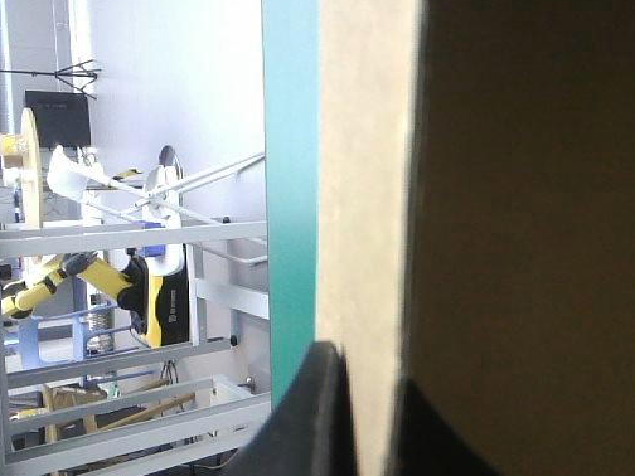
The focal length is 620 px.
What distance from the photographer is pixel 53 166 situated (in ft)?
7.38

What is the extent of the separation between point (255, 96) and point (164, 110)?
120.1 cm

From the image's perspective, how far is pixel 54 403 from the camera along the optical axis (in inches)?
110.33

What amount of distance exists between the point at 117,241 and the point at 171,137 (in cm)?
186.7

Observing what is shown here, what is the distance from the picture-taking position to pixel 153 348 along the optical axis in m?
3.02

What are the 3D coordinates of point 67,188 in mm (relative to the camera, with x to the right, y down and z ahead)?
(-895, -180, 2291)

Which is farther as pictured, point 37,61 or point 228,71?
point 37,61

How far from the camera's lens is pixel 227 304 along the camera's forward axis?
9.185 feet

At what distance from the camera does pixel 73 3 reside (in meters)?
5.13

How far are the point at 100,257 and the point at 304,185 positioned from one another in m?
3.03

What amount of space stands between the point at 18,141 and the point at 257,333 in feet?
6.02

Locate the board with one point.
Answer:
(371, 202)

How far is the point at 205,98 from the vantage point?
3032 millimetres

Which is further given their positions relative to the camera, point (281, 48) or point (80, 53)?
point (80, 53)

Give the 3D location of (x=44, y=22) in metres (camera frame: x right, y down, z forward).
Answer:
(-2.166, -1.727, 5.074)

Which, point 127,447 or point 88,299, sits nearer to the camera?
point 127,447

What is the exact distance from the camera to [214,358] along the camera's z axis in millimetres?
3047

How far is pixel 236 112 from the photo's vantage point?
108.57 inches
